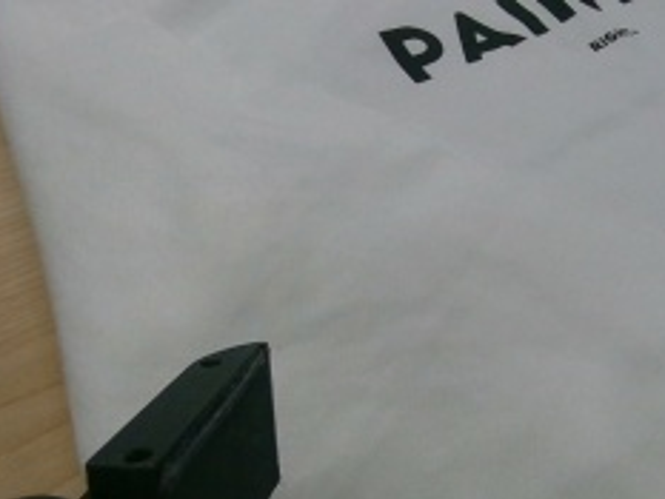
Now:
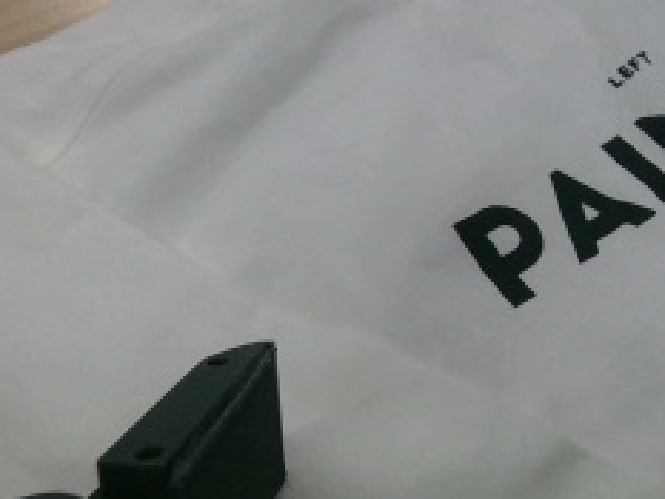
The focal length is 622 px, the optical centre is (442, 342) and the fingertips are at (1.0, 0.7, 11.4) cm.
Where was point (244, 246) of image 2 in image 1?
[234, 43]
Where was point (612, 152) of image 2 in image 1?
[499, 3]
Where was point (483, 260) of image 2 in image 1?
[398, 56]
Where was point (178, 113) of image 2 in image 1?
out of view
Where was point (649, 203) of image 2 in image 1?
[522, 33]
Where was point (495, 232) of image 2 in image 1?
[408, 41]
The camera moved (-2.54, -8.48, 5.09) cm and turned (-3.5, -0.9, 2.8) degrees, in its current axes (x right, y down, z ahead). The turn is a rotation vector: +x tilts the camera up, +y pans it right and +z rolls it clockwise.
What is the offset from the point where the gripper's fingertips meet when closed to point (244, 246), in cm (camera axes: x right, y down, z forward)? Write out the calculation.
Same point in image 1: (234, 43)
Lens distortion: small
Corrected for the turn = (234, 43) rotated by (3.5, 0.9, -2.8) degrees = (223, 7)
Disparity in y = 7 - 246 = -239 px
Pixels from centre = 7 - 342 = -335 px
Depth = (focal length * move down - pixels from centre * move ahead) / disparity = (622 * (-8.48) - (-335) * 5.09) / (-239) = (-5274.56 - (-1705.15)) / (-239) = -3569.41 / (-239) = 14.9 cm
Right of the camera = (x - centre x) * depth / focal length = (244 - 442) * 14.9 / 622 = -4.7 cm
Down from the camera = (y - centre y) * depth / focal length = (246 - 342) * 14.9 / 622 = -2.3 cm
From the fingertips = (right, down, depth) - fingertips = (-4.7, -2.3, 14.9) - (1.0, 0.7, 11.4) = (-5.7, -3.0, 3.5) cm
Between the fingers? no
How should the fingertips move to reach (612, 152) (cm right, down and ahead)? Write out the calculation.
Same point in image 1: (499, 3)
Lens distortion: small
Corrected for the turn = (499, 3) rotated by (3.5, 0.9, -2.8) degrees = (493, -51)
Disparity in y = -51 - 152 = -203 px
Pixels from centre = -51 - 342 = -393 px
Depth = (focal length * move down - pixels from centre * move ahead) / disparity = (622 * (-8.48) - (-393) * 5.09) / (-203) = (-5274.56 - (-2000.37)) / (-203) = -3274.19 / (-203) = 16.1 cm
Right of the camera = (x - centre x) * depth / focal length = (612 - 442) * 16.1 / 622 = 4.4 cm
Down from the camera = (y - centre y) * depth / focal length = (152 - 342) * 16.1 / 622 = -4.9 cm
From the fingertips = (right, down, depth) - fingertips = (4.4, -4.9, 16.1) - (1.0, 0.7, 11.4) = (3.4, -5.6, 4.7) cm
Between the fingers? no
